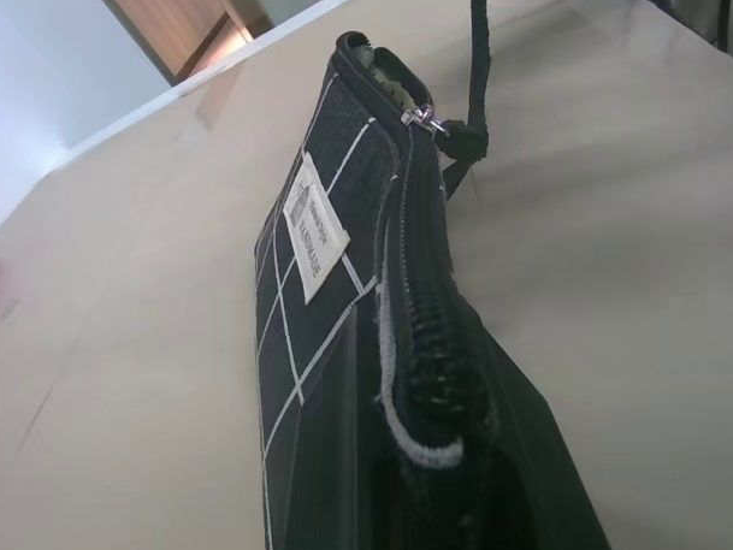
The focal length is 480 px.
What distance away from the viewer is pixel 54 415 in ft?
0.824

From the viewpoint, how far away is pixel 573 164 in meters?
0.195

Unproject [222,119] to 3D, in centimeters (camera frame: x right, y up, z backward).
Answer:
(-14.5, 15.6, -47.6)

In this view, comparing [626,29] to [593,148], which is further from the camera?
[626,29]

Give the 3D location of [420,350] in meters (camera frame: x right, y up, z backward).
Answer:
(0.007, -0.010, -0.065)

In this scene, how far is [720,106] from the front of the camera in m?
0.180

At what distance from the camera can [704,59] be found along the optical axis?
0.664ft

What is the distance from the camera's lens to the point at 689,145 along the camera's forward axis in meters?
0.174

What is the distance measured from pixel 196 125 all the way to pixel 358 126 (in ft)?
1.380

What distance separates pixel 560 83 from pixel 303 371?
7.78 inches

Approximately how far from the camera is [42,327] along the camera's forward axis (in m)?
0.338

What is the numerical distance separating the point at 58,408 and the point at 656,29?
0.365 meters

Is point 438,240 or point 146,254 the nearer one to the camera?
point 438,240

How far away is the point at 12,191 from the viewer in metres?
0.690

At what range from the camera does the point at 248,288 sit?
241 mm

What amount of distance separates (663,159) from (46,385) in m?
0.334

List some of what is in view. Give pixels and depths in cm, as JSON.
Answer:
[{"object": "pouch", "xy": [319, 289], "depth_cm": 13.6}]

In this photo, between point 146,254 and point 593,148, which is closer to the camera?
point 593,148
